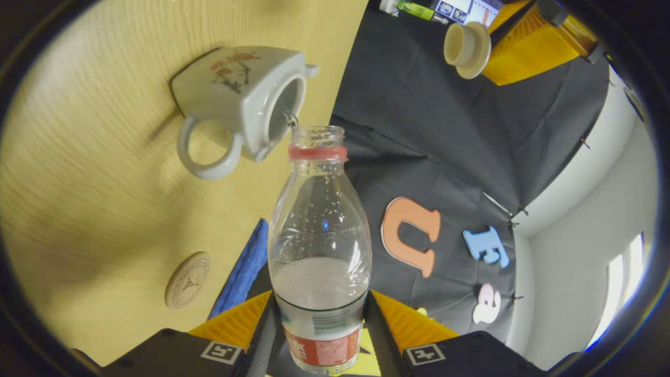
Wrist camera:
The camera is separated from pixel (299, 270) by 10.1cm.
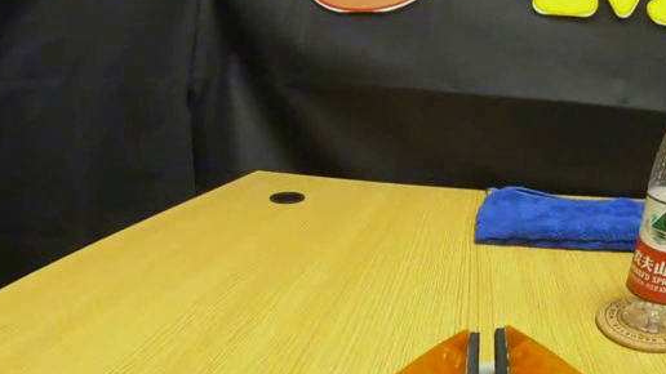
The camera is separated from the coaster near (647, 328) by 22.2cm.
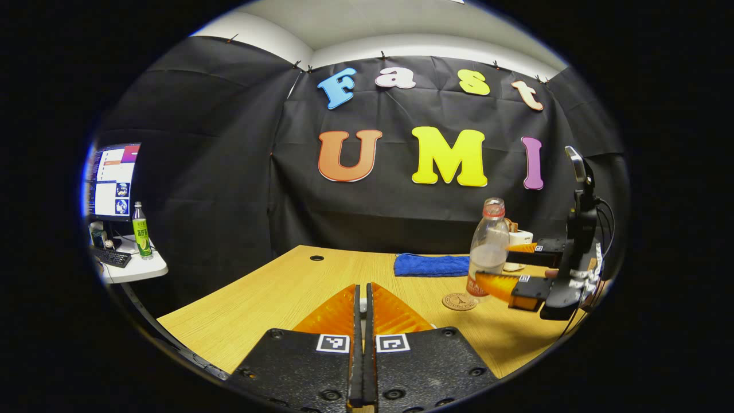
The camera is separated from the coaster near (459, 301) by 34.5cm.
